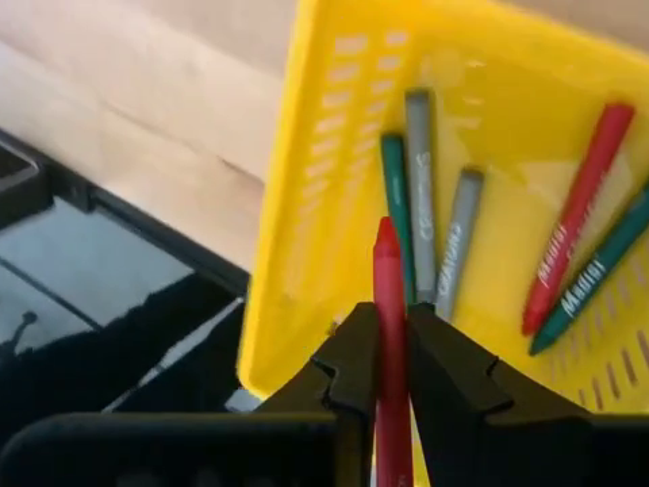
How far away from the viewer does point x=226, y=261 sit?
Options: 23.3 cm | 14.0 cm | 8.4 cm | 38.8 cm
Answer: 23.3 cm
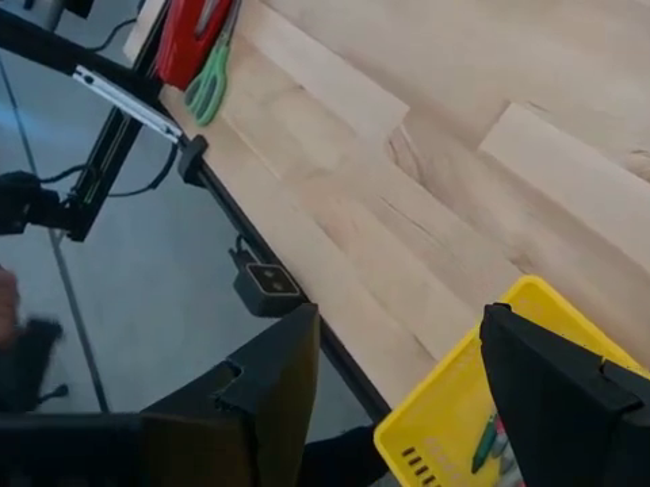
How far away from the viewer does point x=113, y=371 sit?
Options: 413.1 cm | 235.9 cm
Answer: 235.9 cm
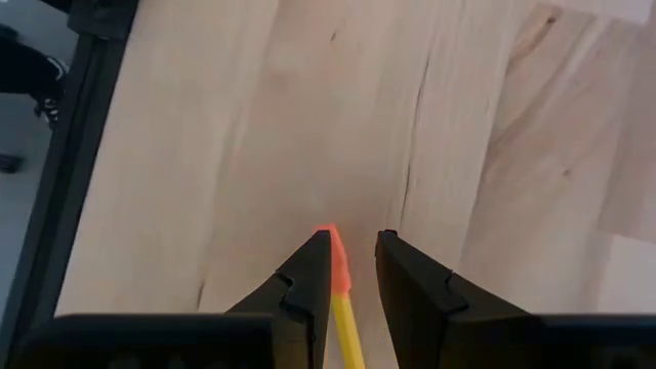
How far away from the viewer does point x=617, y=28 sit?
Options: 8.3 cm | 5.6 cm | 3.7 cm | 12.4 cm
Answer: 12.4 cm
